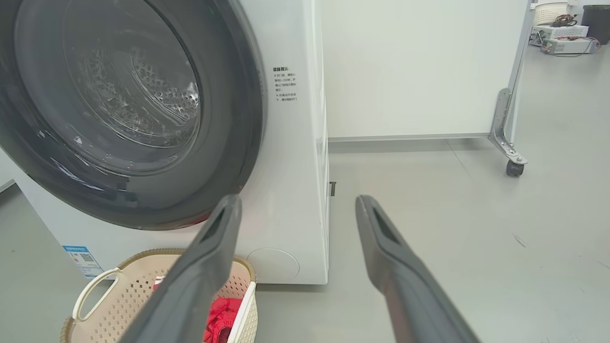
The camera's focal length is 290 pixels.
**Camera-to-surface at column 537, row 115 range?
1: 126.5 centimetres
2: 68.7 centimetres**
1

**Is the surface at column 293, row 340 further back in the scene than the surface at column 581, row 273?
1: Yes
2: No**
2

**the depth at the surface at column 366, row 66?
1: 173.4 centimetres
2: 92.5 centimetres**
2

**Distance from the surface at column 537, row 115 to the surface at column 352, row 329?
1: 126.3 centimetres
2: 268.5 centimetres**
1

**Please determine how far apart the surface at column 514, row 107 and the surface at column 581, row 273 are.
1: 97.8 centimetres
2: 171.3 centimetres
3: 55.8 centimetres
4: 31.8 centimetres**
3

